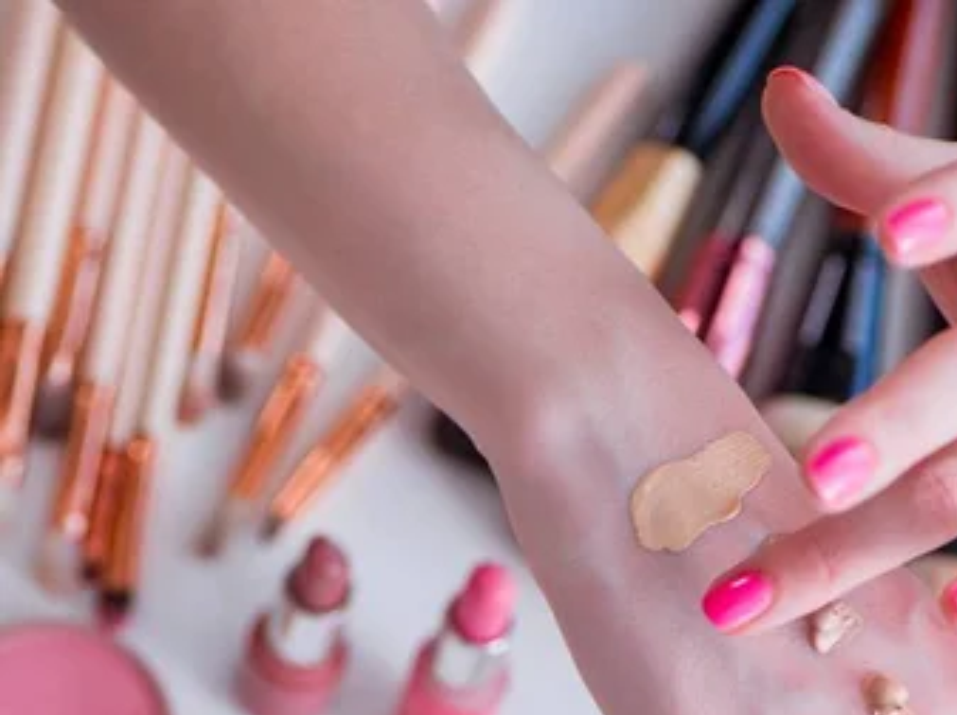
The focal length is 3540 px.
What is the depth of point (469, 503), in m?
0.896
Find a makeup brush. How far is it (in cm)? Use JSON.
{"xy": [106, 358], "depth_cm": 85.4}
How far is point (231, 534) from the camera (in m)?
0.873
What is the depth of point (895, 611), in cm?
76.2
